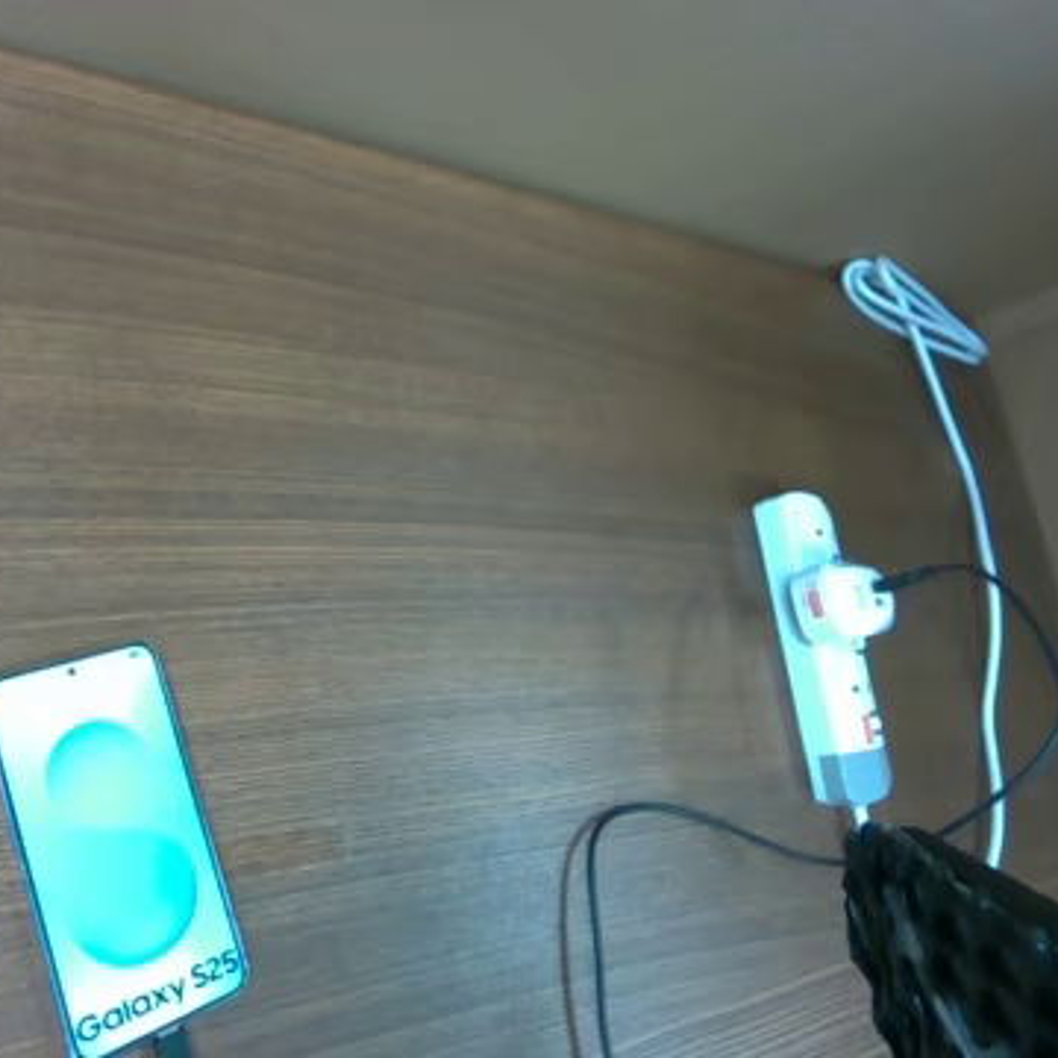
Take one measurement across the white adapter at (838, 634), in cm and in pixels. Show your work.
Physical size ~ 20.2 cm
Opposite edges: (807, 495), (875, 799)
Apparent size = sqrt((875 - 807)**2 + (799 - 495)**2) = 312 px
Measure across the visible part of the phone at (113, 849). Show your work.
Physical size ~ 6.8 cm
Opposite edges: (28, 873), (207, 824)
Apparent size = sqrt((207 - 28)**2 + (873 - 824)**2) = 186 px
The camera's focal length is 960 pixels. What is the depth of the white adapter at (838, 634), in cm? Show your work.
Depth = focal length * physical size / apparent size = 960 * 20.2 / 312 = 62.2 cm
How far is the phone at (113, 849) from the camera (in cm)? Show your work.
Depth = focal length * physical size / apparent size = 960 * 6.8 / 186 = 35.1 cm
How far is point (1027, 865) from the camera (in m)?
0.715
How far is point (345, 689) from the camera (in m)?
0.449
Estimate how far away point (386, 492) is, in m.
0.494
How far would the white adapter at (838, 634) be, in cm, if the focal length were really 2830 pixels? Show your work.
Depth = focal length * physical size / apparent size = 2830 * 20.2 / 312 = 183.2 cm
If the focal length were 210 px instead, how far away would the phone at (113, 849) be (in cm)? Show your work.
Depth = focal length * physical size / apparent size = 210 * 6.8 / 186 = 7.7 cm
